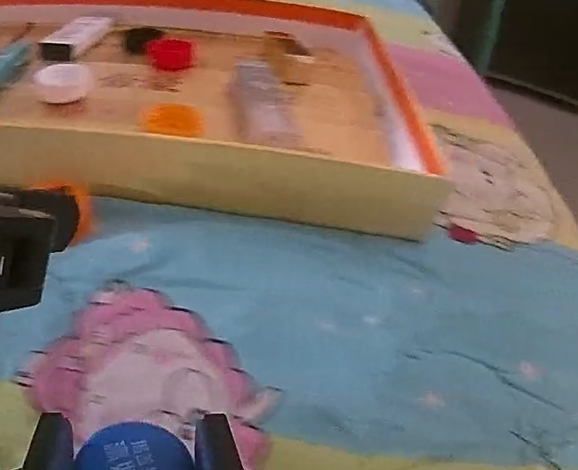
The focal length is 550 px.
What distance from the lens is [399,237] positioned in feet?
0.789

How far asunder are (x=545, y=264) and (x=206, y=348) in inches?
6.82

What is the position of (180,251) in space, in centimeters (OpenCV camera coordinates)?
(-4.1, 0.6, 20.5)

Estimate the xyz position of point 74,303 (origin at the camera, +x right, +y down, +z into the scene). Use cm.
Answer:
(-7.3, 2.3, 17.7)

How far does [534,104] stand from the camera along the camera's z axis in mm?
1982

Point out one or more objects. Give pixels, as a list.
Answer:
- orange cap [81,208]

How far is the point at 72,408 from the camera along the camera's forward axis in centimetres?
14.6

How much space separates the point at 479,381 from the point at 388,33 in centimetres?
38.1

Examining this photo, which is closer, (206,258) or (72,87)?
(206,258)

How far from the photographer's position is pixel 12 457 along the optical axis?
0.427ft

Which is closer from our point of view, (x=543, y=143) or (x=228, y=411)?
(x=228, y=411)

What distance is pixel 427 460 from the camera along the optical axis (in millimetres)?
158

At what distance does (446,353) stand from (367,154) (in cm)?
12.7

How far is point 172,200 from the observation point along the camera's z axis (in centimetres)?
22.8

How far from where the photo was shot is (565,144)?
175.9cm

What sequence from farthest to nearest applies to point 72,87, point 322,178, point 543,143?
point 543,143, point 72,87, point 322,178

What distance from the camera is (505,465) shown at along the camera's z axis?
162 millimetres

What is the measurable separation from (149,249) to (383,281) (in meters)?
0.092
